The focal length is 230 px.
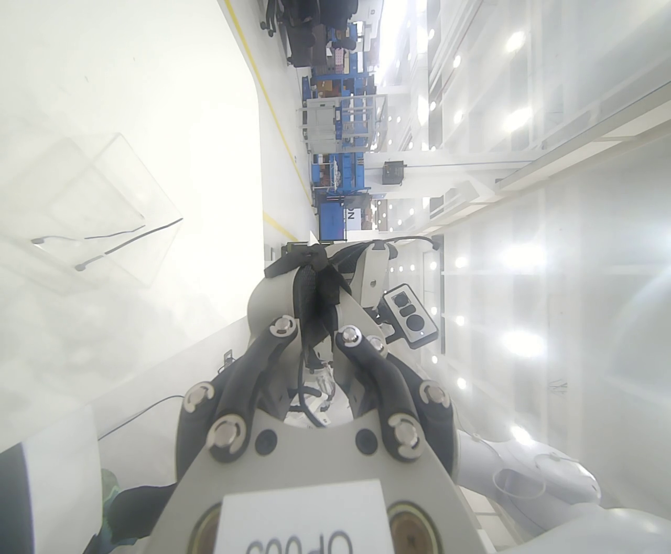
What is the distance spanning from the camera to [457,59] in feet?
16.076

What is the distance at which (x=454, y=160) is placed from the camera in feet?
17.059

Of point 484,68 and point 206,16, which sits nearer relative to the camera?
point 206,16

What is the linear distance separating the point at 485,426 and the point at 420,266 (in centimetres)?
393.3

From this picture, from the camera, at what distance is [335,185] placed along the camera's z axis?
594.0 centimetres

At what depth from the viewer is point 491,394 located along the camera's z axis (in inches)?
184.74

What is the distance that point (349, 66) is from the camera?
4699mm

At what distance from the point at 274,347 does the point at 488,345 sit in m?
5.983

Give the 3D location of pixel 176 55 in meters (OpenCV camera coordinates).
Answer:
(-0.192, -0.289, 0.308)

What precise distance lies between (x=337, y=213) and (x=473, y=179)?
3.152 meters

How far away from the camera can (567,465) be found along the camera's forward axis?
0.383 meters

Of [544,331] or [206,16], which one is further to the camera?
[544,331]

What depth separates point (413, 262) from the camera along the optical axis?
6900 mm

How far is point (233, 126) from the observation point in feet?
1.531

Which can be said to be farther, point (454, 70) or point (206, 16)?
point (454, 70)

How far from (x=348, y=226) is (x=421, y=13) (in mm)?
4654

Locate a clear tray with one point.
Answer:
(131,156)

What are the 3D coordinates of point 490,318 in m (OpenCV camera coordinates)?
(3.429, 0.889, 4.785)
